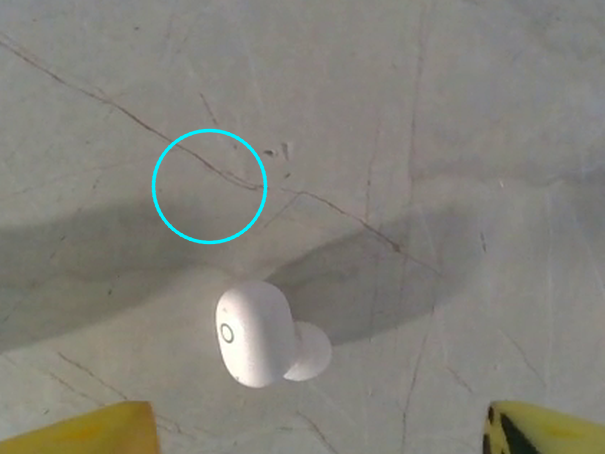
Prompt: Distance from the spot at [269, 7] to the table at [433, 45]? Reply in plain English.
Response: As the crow flies, the table at [433, 45] to the spot at [269, 7] is 3.8 centimeters.

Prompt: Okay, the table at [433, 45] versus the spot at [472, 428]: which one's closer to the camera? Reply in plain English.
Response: Comparing the table at [433, 45] and the spot at [472, 428], the smaller distance from the camera belongs to the table at [433, 45].

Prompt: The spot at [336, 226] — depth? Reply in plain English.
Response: The depth of the spot at [336, 226] is 12.5 centimeters.

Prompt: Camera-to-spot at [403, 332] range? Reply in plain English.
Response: The spot at [403, 332] appears at a camera distance of 13.5 centimeters.

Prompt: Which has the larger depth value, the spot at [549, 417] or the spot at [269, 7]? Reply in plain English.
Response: When the spot at [549, 417] and the spot at [269, 7] are compared by camera distance, the farther is the spot at [269, 7].

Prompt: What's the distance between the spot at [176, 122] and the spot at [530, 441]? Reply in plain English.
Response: The Euclidean distance from the spot at [176, 122] to the spot at [530, 441] measures 8.3 centimeters.

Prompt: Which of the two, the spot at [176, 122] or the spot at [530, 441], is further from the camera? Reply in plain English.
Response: From the camera's viewpoint, the farther of the spot at [176, 122] and the spot at [530, 441] is the spot at [176, 122].

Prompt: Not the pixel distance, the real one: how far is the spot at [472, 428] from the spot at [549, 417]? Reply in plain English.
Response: The distance separating the spot at [472, 428] and the spot at [549, 417] is roughly 7.0 centimeters.

